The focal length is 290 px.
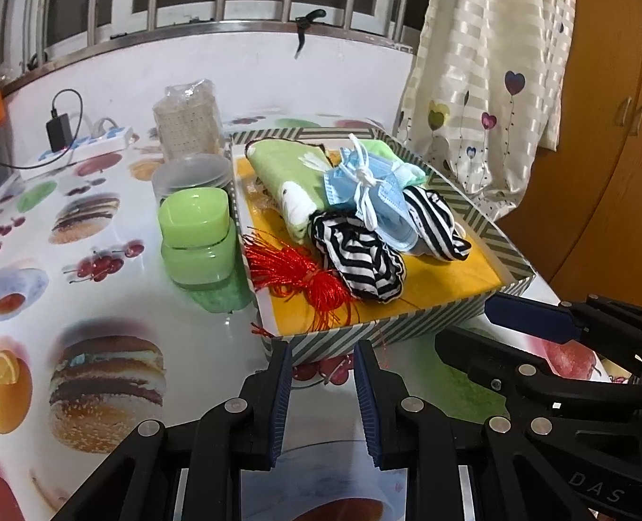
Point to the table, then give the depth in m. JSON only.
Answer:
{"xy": [133, 294], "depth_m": 0.187}

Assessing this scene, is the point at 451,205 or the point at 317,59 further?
the point at 317,59

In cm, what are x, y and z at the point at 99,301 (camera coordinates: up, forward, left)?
(-2.9, 17.6, 17.2)

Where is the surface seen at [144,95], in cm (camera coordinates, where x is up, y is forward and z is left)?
(34.7, 44.9, 36.2)

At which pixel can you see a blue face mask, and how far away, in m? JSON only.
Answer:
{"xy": [376, 190], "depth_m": 0.186}

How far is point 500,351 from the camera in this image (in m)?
0.094

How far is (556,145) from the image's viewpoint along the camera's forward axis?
0.643 m

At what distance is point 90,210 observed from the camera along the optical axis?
0.259m

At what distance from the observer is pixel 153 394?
0.447 ft

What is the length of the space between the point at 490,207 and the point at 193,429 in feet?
2.712

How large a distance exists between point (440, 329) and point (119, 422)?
222mm

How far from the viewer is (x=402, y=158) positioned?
376mm

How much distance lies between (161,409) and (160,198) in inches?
6.06

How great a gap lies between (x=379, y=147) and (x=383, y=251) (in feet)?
0.481

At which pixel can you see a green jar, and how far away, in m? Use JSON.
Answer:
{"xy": [196, 242], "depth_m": 0.170}

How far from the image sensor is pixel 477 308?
0.632 feet

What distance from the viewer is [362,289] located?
0.642 feet

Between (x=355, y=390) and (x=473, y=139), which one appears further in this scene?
(x=473, y=139)

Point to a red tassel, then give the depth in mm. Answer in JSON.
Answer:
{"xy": [296, 272], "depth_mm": 192}

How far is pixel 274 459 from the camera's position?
0.065 metres

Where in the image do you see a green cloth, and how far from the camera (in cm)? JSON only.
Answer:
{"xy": [284, 168], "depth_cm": 22.1}

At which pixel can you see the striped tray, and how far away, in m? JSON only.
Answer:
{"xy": [397, 329], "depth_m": 0.168}

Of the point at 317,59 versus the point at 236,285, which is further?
the point at 317,59
